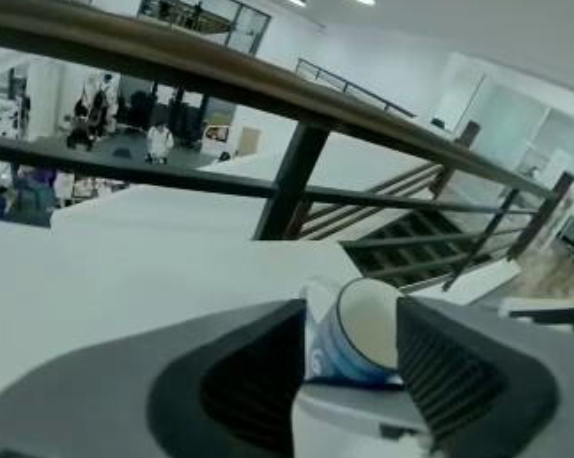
Question: What's the range from the camera to point (528, 271) in mm?
Answer: 3047

Question: Looking at this photo, what's the depth of point (121, 175) in mm?
Answer: 491

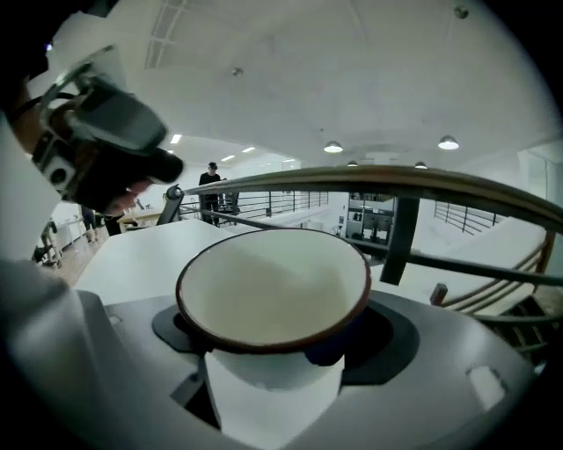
Question: What's the range from the camera to point (368, 186) in mm?
Answer: 324

Question: Looking at this photo, what's the depth of point (233, 110) in mm?
Answer: 2328

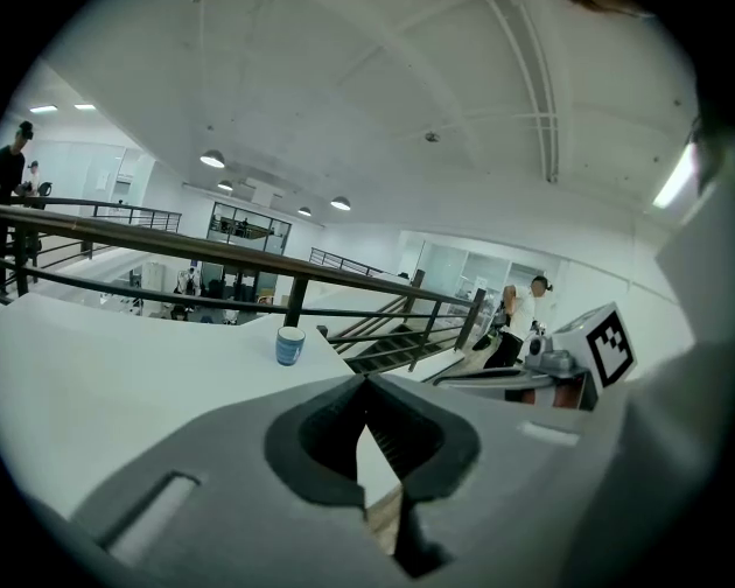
Question: What's the range from the camera to point (484, 161) in mm?
Answer: 2700

Question: Looking at this photo, what's the depth of the cup at (292, 344) in mm?
Answer: 458

